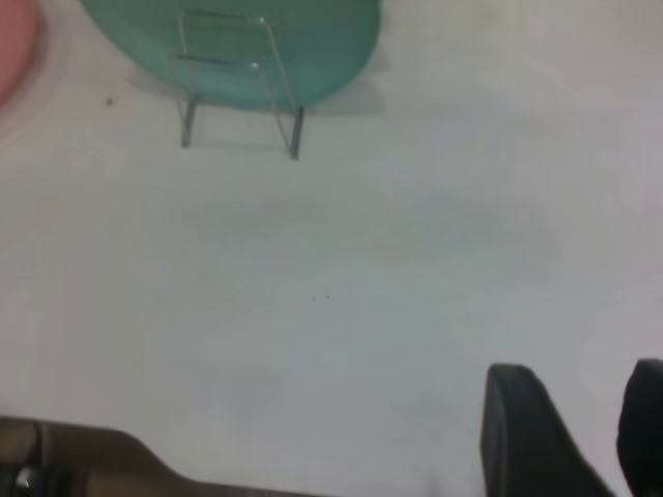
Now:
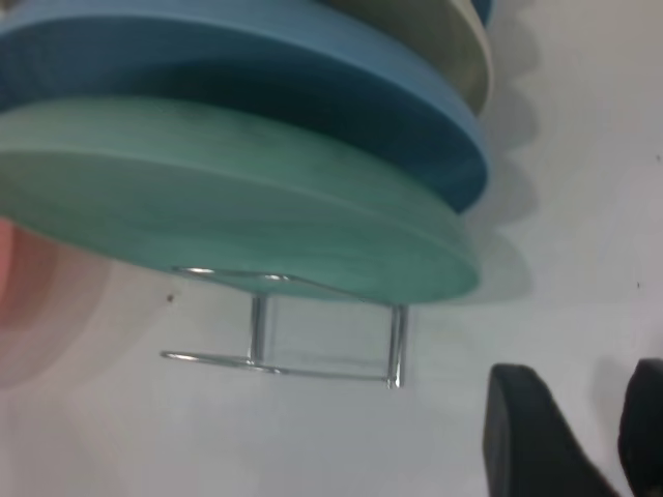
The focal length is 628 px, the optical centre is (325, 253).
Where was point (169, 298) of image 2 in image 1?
[108, 102]
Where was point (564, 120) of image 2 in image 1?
[408, 17]
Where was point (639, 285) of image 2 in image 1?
[446, 107]
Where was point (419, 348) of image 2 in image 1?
[310, 139]
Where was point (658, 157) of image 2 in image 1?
[459, 43]
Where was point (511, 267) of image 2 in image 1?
[373, 94]
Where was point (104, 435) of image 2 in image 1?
[31, 198]
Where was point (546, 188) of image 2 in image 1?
[396, 53]
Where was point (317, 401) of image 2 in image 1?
[232, 171]
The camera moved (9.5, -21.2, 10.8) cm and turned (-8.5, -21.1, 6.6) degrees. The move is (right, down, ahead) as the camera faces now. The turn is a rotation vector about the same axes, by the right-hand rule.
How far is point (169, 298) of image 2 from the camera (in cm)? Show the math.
Match in image 1: (108, 102)
Lens distortion: small
With the camera's turn undone = (108, 102) rotated by (8.5, 21.1, -6.6) degrees = (322, 24)
Parallax in y = 24 - 298 = -274 px
Pixels from centre = 24 - 253 = -229 px
Depth = (focal length × move down - pixels from centre × move ahead) / parallax = (628 × (-21.2) - (-229) × 10.8) / (-274) = (-13313.6 - (-2473.2)) / (-274) = -10840.4 / (-274) = 39.6 cm
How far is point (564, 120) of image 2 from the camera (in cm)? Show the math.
Match in image 1: (408, 17)
Lens distortion: small
With the camera's turn undone = (408, 17) rotated by (8.5, 21.1, -6.6) degrees = (644, -161)
Parallax in y = -161 - 120 = -281 px
Pixels from centre = -161 - 253 = -414 px
Depth = (focal length × move down - pixels from centre × move ahead) / parallax = (628 × (-21.2) - (-414) × 10.8) / (-281) = (-13313.6 - (-4471.2)) / (-281) = -8842.4 / (-281) = 31.5 cm
